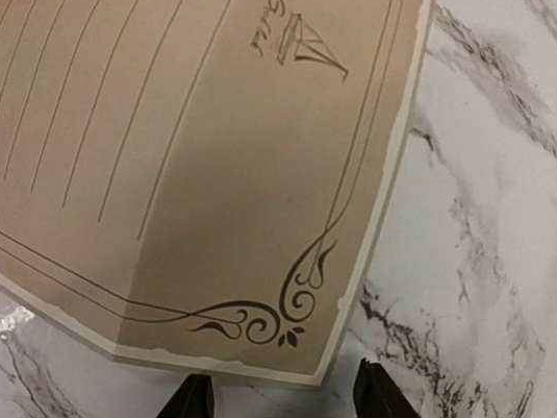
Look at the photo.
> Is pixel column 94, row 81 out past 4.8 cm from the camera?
Yes
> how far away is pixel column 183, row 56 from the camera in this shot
9.1 cm
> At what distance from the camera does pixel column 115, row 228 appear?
9.2 cm
